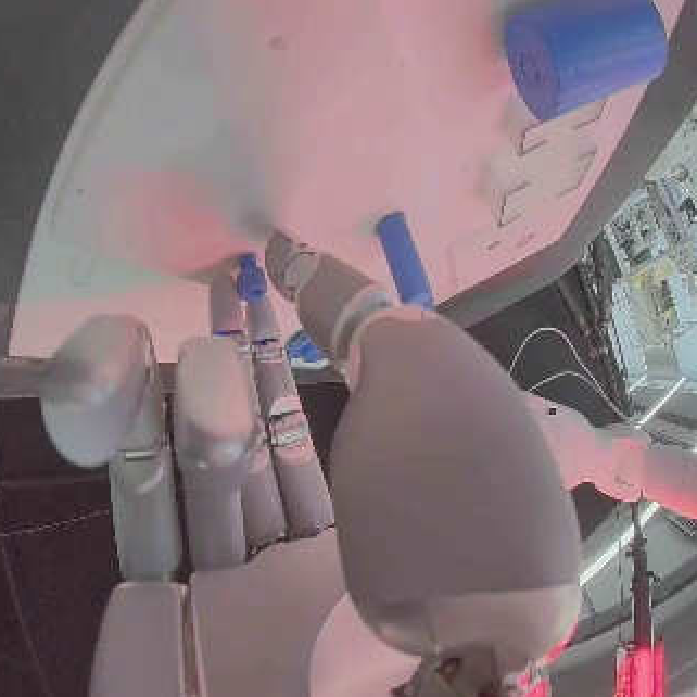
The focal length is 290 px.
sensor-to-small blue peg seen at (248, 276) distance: 12.8 cm
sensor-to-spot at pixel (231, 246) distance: 12.6 cm
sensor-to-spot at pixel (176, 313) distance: 15.7 cm
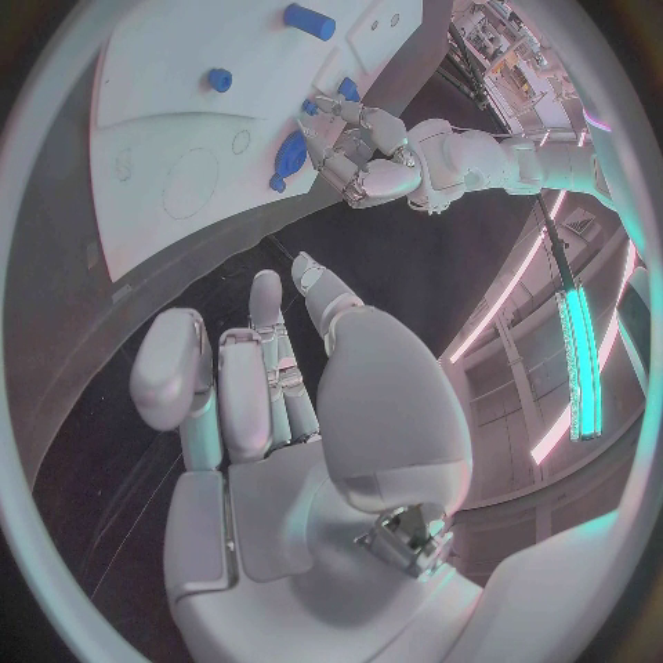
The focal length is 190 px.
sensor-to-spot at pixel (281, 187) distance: 23.0 cm
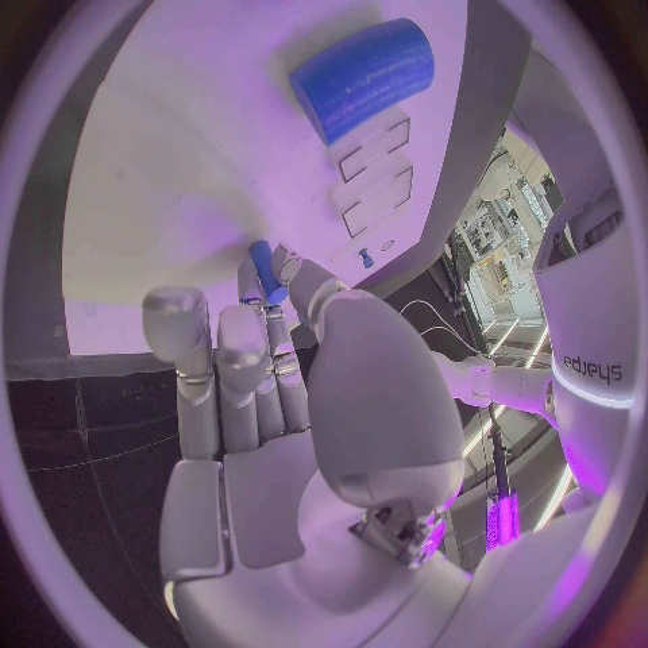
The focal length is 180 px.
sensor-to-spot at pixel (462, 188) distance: 21.1 cm
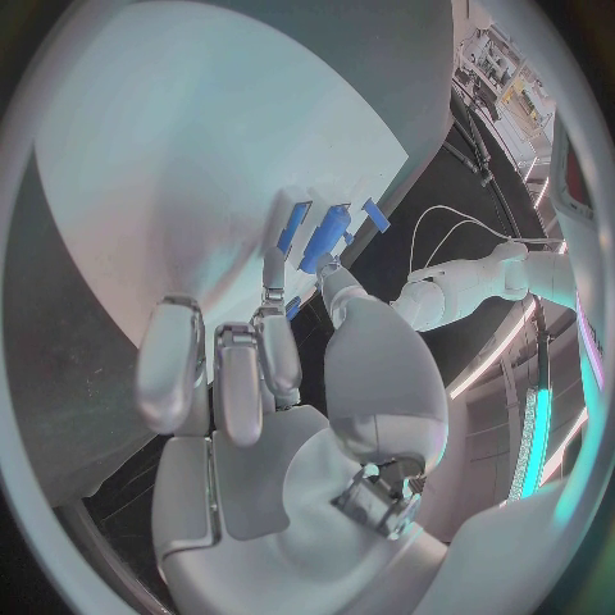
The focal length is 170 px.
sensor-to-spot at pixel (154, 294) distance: 7.4 cm
